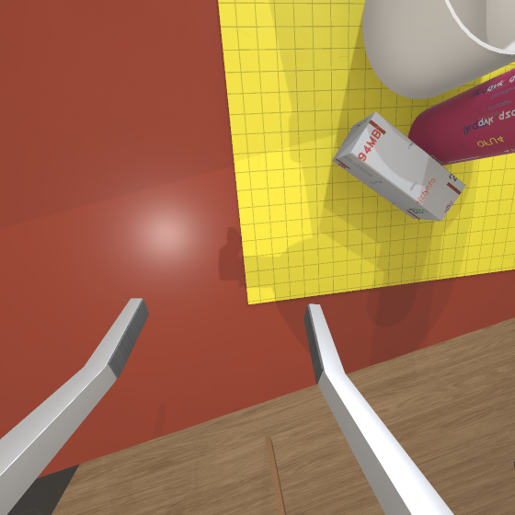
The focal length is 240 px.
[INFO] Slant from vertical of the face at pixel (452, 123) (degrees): 0°
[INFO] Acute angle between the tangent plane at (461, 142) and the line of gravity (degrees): 0°
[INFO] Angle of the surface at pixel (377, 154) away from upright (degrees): 90°
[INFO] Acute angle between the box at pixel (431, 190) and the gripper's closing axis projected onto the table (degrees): 28°
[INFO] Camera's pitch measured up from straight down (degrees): 15°
